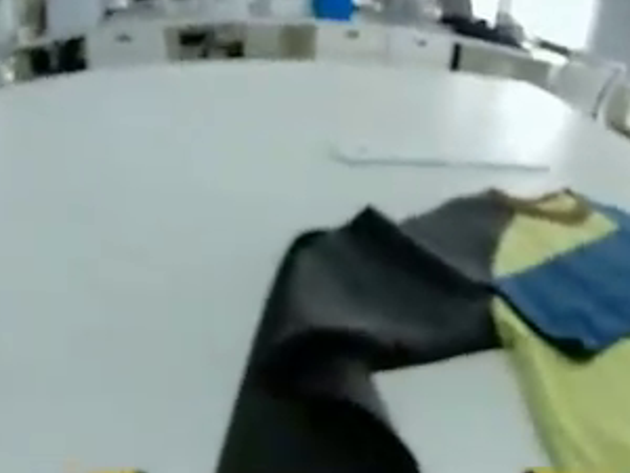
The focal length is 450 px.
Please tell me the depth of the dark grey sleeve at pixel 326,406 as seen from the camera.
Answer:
19.4 cm
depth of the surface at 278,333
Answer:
21.2 cm
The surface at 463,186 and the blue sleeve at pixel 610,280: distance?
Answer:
18.3 cm
